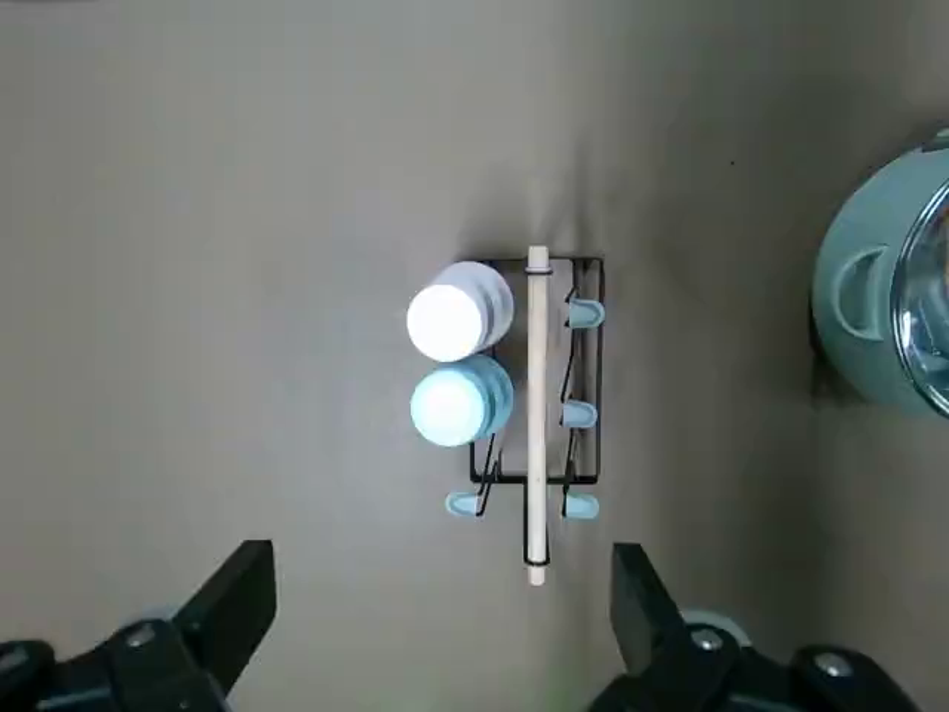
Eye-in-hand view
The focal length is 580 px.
Where does the cup holder @ (539, 417) sit laterally compared with the fingertips? Answer in metres. Digits only. Use signs: + is right. Answer: 0.048
